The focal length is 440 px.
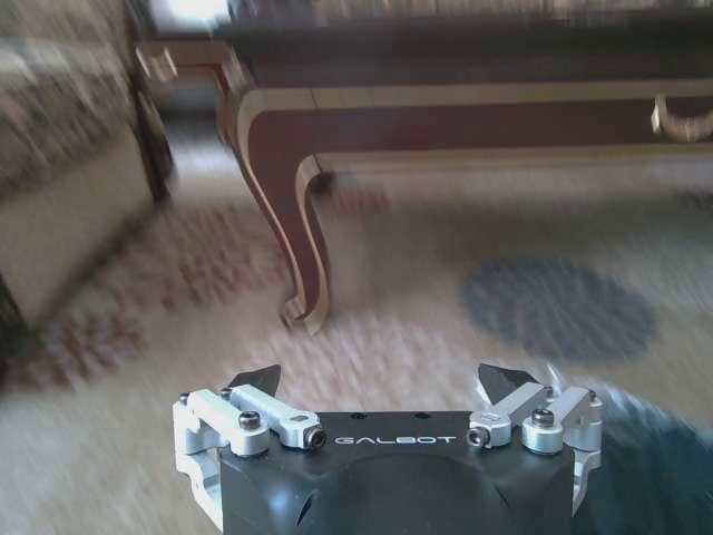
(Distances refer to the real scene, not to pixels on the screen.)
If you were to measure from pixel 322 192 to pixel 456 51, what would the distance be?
2.791 feet

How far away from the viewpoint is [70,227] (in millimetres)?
870

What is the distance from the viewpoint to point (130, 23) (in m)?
1.111

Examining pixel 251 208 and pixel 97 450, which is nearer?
pixel 97 450

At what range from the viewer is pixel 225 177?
5.566 ft

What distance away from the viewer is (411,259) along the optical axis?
3.473ft

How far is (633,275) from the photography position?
94.8 centimetres

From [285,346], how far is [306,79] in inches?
17.29

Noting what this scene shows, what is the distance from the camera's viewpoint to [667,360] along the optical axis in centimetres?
71.1

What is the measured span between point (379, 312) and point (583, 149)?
448 millimetres

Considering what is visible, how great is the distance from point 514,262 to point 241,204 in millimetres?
871

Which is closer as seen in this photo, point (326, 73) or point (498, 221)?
point (326, 73)

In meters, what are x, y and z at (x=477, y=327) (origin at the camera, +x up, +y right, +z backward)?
(-0.099, 0.220, -0.811)

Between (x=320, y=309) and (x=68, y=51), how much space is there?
0.909 m

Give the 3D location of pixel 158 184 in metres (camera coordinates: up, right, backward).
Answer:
(0.263, -0.587, -1.289)

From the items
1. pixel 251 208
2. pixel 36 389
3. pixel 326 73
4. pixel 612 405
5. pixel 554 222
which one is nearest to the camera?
pixel 612 405

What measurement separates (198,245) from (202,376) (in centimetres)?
53.1

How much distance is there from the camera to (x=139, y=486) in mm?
547

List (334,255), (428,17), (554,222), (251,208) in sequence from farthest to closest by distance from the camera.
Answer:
1. (251,208)
2. (554,222)
3. (334,255)
4. (428,17)

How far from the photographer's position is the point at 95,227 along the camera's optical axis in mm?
960

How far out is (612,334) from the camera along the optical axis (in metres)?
0.775

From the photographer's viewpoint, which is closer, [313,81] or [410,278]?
[313,81]

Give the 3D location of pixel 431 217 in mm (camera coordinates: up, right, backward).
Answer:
(162, 214, -1280)
